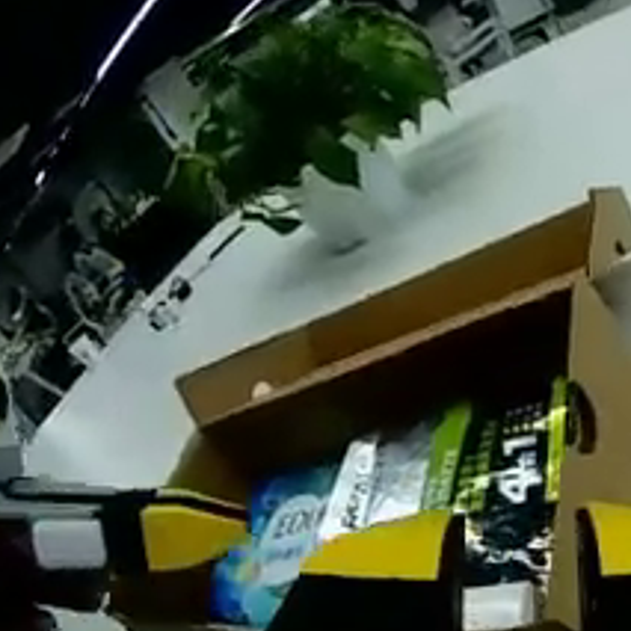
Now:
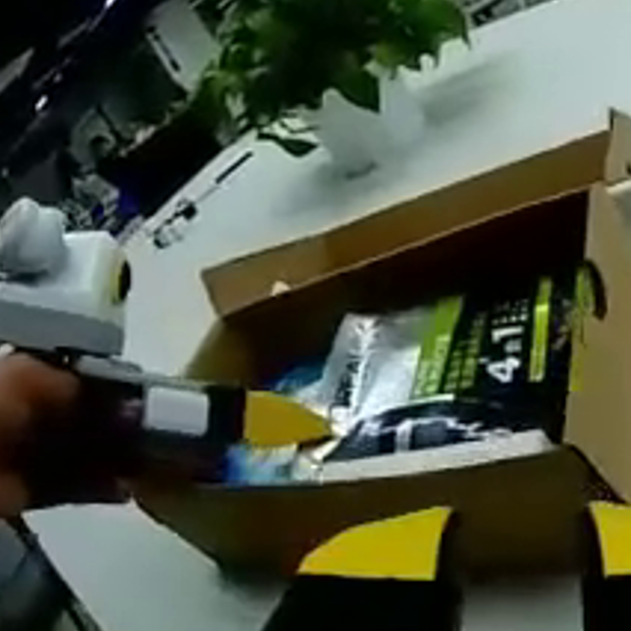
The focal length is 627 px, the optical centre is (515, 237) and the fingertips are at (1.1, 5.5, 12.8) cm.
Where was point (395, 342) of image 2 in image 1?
[402, 458]
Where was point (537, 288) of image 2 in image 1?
[550, 390]
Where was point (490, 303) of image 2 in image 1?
[500, 409]
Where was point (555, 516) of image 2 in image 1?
out of view
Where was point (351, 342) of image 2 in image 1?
[358, 460]
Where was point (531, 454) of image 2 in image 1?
[509, 624]
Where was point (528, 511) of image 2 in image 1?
out of view
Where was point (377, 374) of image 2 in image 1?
[385, 495]
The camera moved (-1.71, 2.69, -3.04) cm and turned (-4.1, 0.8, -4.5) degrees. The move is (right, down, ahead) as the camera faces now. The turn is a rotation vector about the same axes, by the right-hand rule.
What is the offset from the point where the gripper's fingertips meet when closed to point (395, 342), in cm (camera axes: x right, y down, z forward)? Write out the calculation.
Same point in image 1: (402, 458)
Lens distortion: too large to triangulate
Estimated depth ≈ 34.1 cm
Right of the camera ≈ -6.7 cm
Down from the camera ≈ 5.8 cm
From the fingertips = (right, down, depth) - fingertips = (-6.7, 5.8, 34.1) - (1.1, 5.5, 12.8) = (-7.8, 0.3, 21.3) cm
Would closing now pinch that exact spot? no
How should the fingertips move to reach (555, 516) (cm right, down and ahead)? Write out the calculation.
Same point in image 1: out of view, so can't triangulate
Estimated depth ≈ 21.2 cm
Right of the camera ≈ 1.5 cm
Down from the camera ≈ 10.2 cm
From the fingertips = (right, down, depth) - fingertips = (1.5, 10.2, 21.2) - (1.1, 5.5, 12.8) = (0.4, 4.7, 8.4) cm
Would closing now pinch that exact spot? no
